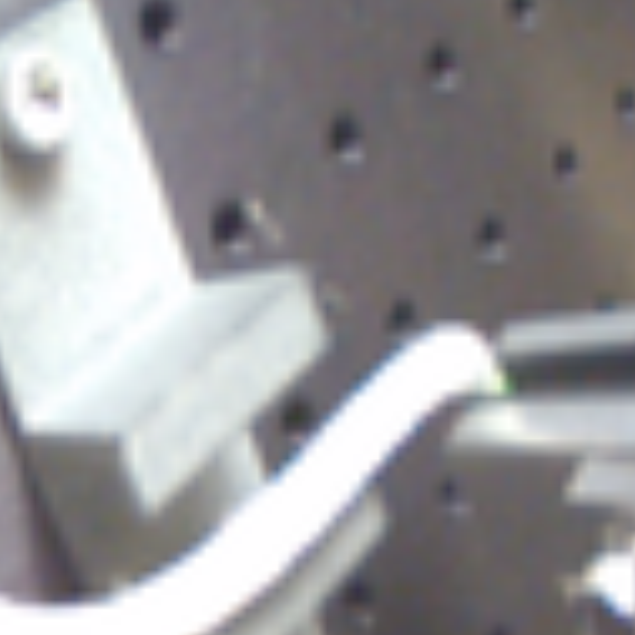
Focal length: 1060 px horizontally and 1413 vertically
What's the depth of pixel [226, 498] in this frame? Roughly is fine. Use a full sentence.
Pixel [226, 498] has a depth from the camera of 14 cm.
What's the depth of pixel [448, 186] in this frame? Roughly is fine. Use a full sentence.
Pixel [448, 186] has a depth from the camera of 18 cm.
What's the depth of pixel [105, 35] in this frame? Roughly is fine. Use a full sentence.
Pixel [105, 35] has a depth from the camera of 14 cm.
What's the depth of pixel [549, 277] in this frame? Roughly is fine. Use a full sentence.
Pixel [549, 277] has a depth from the camera of 19 cm.
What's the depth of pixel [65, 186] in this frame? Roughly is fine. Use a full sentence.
Pixel [65, 186] has a depth from the camera of 13 cm.
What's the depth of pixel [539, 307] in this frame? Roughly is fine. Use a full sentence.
Pixel [539, 307] has a depth from the camera of 19 cm.
